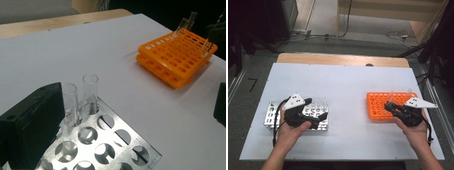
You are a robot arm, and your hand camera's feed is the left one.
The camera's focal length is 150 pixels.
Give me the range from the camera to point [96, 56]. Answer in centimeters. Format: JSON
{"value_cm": 36.5}
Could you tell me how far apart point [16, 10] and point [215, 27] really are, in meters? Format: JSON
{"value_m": 2.134}
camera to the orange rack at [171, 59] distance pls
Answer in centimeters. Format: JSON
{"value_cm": 32.5}
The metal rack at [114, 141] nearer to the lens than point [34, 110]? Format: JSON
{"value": false}
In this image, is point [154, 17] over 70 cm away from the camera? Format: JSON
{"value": true}
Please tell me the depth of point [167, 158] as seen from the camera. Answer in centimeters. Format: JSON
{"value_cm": 22.3}
